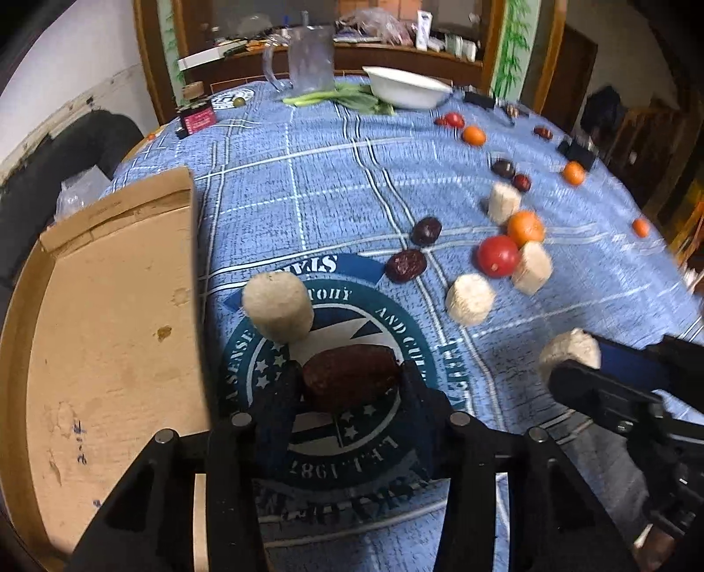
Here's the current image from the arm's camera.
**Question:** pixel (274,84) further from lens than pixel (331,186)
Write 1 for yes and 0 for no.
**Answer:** 1

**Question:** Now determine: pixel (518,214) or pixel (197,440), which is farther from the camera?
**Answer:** pixel (518,214)

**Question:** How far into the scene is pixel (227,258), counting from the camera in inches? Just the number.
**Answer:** 6.9

